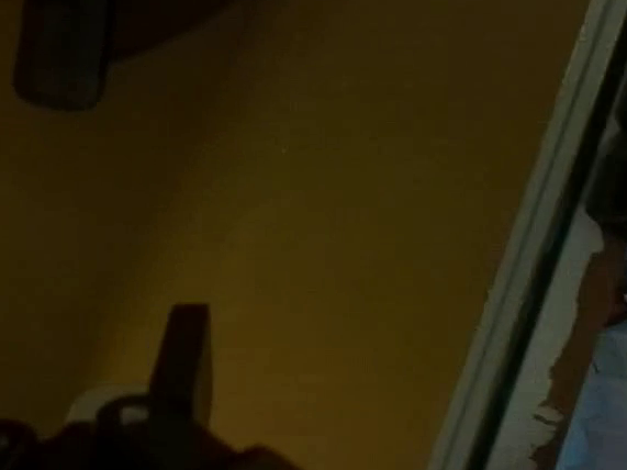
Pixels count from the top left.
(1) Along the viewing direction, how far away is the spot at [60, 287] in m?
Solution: 2.146 meters
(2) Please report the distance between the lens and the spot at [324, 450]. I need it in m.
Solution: 0.777 meters
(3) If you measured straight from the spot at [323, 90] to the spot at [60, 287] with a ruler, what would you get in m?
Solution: 1.163 meters
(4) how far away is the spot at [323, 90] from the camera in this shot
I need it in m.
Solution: 1.293 meters
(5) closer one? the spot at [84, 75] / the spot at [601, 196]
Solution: the spot at [601, 196]
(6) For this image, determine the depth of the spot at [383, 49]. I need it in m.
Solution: 1.129 meters
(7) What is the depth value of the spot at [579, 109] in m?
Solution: 0.670 meters
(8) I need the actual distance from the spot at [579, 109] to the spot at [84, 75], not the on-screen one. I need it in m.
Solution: 1.432 meters
